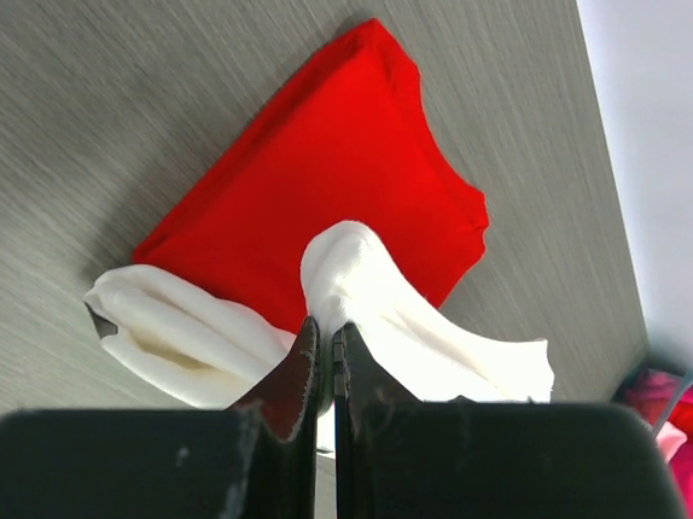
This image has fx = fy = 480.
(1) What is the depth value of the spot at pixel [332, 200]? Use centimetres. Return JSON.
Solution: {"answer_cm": 33.1}
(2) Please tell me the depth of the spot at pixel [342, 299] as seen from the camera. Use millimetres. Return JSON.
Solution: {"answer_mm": 162}
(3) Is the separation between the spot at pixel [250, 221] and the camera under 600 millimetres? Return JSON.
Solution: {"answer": true}
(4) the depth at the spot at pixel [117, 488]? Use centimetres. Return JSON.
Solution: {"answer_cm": 3.0}
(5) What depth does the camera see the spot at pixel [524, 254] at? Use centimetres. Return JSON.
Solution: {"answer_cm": 52.2}
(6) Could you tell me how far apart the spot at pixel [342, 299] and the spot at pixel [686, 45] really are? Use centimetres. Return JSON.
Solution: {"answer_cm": 43.9}
